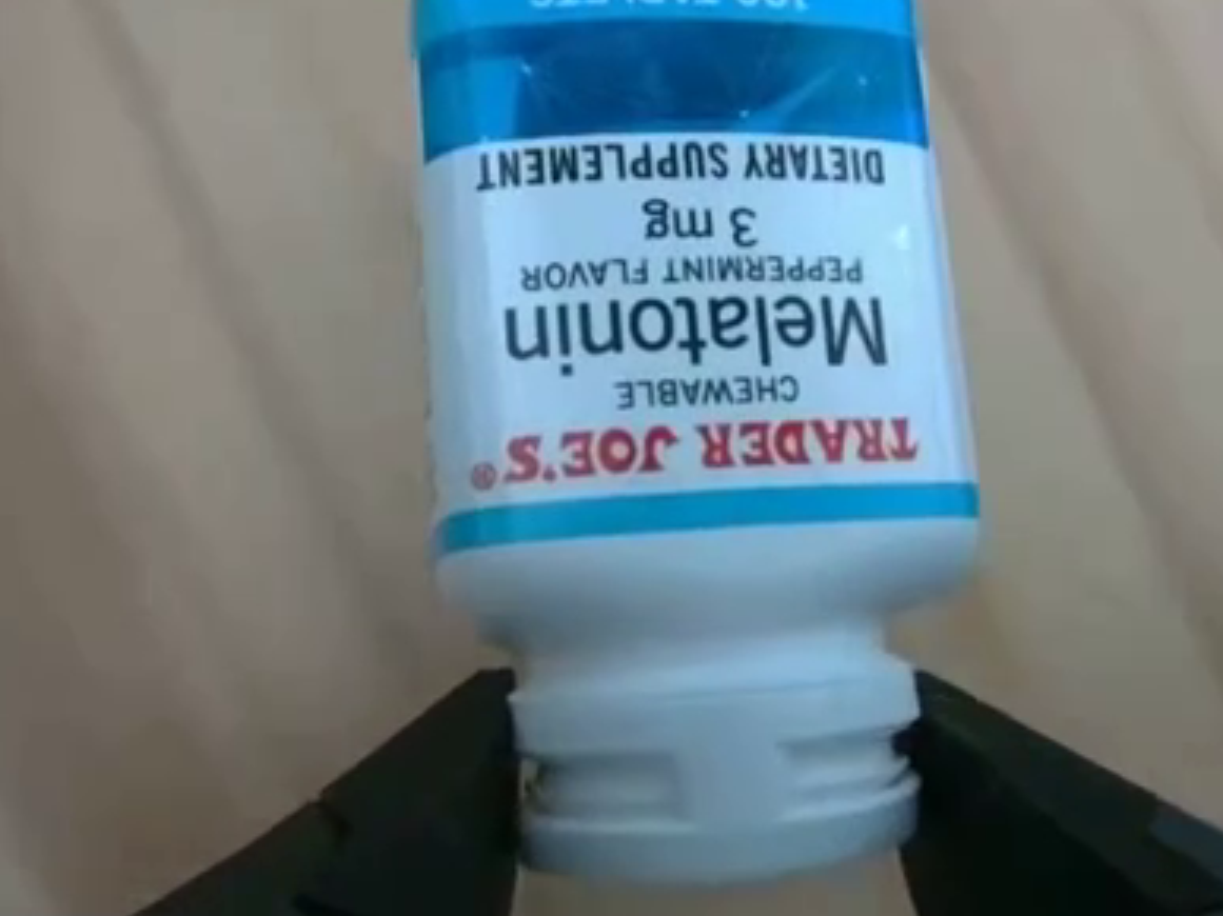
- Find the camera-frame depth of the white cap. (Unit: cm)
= 8.2
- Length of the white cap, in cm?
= 3.3
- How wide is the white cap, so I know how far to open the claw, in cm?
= 1.6
